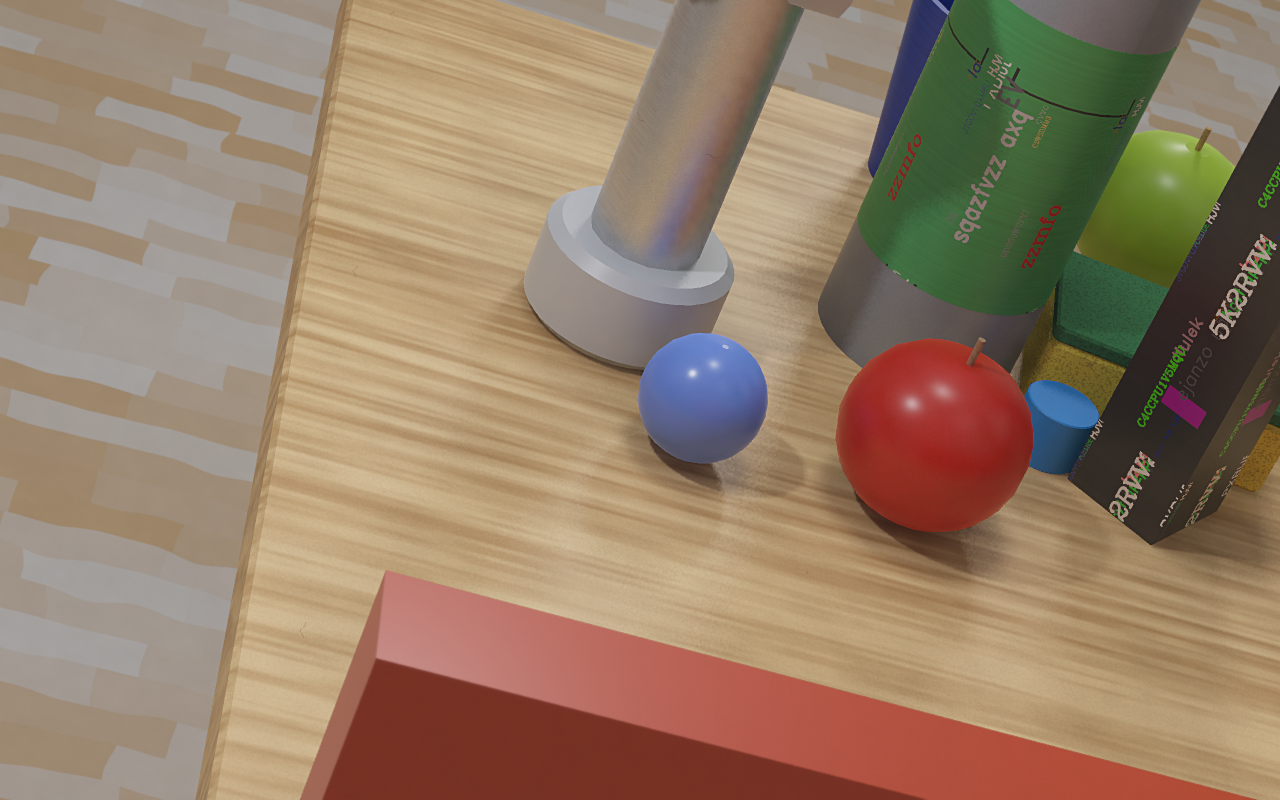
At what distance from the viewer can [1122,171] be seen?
1081 mm

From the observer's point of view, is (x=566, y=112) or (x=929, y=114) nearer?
(x=929, y=114)

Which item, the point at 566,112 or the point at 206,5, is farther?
the point at 206,5

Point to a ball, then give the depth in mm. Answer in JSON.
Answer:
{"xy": [702, 398], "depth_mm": 885}

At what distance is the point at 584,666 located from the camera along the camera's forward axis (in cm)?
40.5

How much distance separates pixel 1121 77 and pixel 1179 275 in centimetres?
7.0

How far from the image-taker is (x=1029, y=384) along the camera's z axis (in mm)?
1012

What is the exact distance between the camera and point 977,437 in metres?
0.889

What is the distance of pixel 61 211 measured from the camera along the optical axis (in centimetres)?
230.2

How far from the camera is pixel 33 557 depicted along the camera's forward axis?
194.8cm

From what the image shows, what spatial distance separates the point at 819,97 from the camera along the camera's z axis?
2956 millimetres

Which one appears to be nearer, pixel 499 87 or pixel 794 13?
pixel 794 13

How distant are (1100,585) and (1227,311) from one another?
10.2 centimetres

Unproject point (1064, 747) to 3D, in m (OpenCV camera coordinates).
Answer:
(0.132, 0.108, 0.857)

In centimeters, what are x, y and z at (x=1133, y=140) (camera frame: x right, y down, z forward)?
(19.5, -10.3, 109.3)

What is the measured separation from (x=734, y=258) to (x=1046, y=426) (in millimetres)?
137

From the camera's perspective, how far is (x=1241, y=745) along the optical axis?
2.921 feet

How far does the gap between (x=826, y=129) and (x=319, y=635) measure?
0.436 meters
